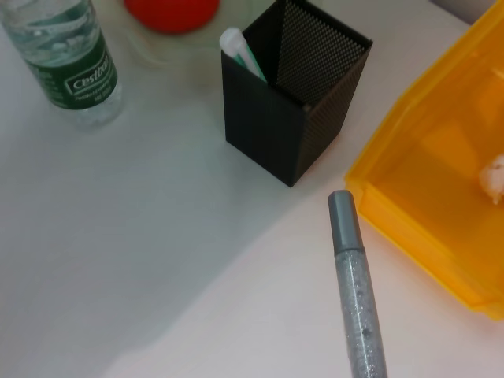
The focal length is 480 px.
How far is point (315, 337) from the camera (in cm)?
34.0
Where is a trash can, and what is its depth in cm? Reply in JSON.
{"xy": [441, 182], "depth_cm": 39.0}
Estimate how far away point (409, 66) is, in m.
0.441
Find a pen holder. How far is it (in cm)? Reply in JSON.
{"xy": [291, 131], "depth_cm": 32.0}
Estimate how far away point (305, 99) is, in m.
0.404
